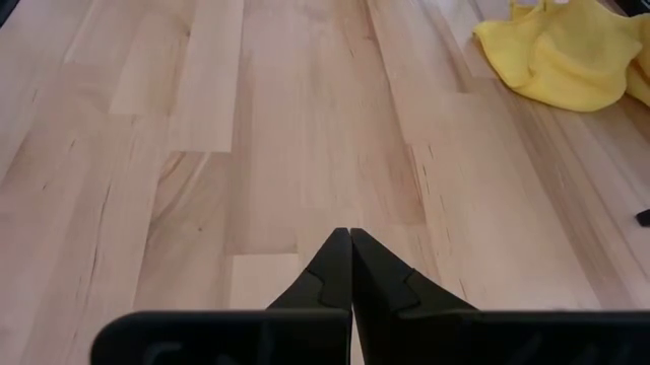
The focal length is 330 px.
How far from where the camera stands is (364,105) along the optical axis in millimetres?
288

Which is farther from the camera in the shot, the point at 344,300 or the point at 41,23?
the point at 41,23

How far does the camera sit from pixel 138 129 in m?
0.24

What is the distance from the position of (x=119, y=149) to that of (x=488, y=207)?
0.27 m

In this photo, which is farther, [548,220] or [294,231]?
[548,220]

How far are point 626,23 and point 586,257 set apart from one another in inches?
10.69

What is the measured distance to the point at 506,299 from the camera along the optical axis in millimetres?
214

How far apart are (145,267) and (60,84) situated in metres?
0.17

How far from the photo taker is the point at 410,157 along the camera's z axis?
26.5 cm

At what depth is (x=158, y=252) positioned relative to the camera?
7.70 inches

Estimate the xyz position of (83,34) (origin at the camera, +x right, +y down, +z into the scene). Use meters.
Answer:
(-0.207, -0.130, 0.282)

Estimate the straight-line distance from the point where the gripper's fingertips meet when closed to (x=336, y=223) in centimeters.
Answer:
11.6

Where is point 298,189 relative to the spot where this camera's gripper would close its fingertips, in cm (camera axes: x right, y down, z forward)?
(-2.8, -1.6, 12.5)

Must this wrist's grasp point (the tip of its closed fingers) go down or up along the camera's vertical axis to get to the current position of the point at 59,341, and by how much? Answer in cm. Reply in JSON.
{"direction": "down", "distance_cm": 6.1}

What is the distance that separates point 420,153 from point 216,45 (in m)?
0.21

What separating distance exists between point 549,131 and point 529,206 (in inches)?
3.90

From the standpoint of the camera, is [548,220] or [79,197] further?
[548,220]

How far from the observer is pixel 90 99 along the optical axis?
0.811 feet

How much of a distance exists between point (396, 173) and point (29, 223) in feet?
0.79

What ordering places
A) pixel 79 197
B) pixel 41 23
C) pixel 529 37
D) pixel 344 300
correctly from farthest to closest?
pixel 529 37, pixel 41 23, pixel 79 197, pixel 344 300

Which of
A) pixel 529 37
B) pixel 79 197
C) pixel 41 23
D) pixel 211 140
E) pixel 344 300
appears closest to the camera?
pixel 344 300

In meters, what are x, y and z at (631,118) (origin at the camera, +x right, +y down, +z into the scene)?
(0.320, -0.070, 0.338)

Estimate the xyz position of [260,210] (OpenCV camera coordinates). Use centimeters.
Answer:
(-4.1, 1.7, 22.1)

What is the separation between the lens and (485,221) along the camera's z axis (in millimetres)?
244

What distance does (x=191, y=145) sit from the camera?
0.786ft

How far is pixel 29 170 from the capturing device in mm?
210

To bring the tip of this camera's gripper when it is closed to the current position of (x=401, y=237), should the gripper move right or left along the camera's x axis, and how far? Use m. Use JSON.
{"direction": "right", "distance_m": 0.044}
